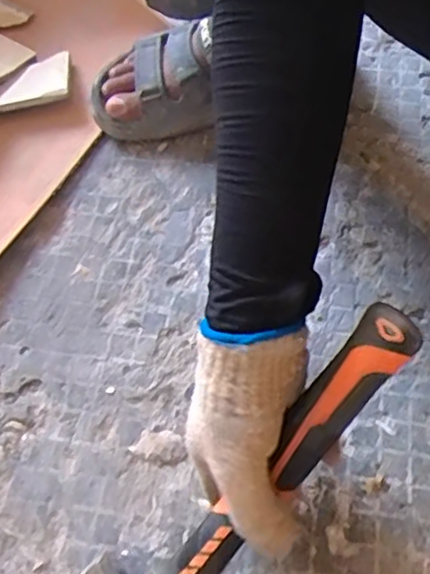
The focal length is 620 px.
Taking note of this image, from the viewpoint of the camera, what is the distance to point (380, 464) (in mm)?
479

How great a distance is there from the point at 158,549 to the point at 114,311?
0.19 meters

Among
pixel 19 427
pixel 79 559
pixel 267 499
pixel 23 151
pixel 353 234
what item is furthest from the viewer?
pixel 23 151

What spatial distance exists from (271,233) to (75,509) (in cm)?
26.1

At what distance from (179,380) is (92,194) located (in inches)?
8.32

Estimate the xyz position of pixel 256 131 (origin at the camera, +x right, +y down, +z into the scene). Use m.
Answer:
(0.026, -0.096, 0.374)

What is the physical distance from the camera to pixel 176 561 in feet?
1.36

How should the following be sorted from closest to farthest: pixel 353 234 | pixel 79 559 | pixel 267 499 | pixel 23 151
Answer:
pixel 267 499 → pixel 79 559 → pixel 353 234 → pixel 23 151

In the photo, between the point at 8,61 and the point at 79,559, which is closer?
the point at 79,559

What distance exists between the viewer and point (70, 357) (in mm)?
534

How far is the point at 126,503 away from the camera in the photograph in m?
0.48

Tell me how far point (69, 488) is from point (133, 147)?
326mm

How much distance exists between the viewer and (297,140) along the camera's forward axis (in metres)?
0.38

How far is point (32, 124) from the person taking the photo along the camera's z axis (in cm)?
65.1

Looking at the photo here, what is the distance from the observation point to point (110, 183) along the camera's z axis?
0.62 m

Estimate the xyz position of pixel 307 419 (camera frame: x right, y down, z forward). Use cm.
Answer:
(5.7, 8.0, 38.6)

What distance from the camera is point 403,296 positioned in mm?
539

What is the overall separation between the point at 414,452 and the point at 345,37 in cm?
31.0

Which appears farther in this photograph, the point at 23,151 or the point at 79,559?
the point at 23,151

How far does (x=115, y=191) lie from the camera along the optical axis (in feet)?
2.01

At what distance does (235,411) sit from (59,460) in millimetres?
195

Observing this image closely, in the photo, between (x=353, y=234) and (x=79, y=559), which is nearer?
(x=79, y=559)

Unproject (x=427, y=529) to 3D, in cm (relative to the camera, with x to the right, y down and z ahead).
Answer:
(15.3, 17.2, 45.9)
